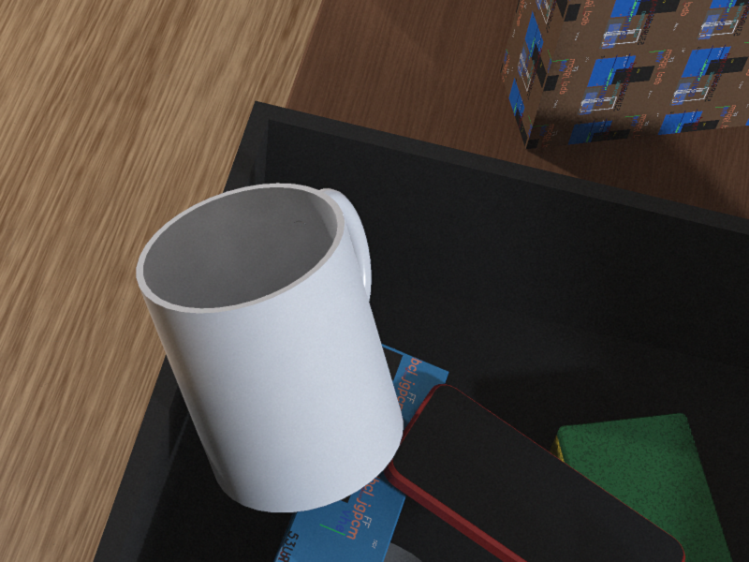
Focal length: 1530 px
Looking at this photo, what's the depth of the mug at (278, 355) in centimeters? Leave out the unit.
61.4
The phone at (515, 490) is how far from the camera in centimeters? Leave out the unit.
70.4
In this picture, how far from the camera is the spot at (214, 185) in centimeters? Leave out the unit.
174.4
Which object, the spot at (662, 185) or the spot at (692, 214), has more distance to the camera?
spot at (662, 185)
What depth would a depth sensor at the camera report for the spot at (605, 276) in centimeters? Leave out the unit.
81.3
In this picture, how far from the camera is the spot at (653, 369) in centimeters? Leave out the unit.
84.8
